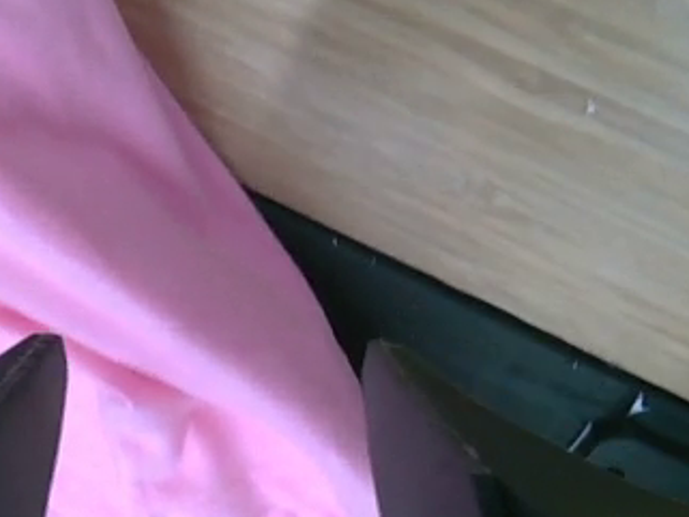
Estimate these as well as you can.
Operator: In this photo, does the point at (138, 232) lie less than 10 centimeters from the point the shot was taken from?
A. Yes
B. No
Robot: B.
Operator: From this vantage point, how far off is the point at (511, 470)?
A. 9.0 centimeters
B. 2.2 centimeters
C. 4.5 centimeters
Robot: A.
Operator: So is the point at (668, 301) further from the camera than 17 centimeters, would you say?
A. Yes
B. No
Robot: A.
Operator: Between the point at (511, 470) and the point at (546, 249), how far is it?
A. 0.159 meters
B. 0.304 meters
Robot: A.
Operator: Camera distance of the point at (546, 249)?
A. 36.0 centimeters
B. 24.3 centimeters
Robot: B.
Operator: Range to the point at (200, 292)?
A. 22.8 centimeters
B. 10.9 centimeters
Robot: A.
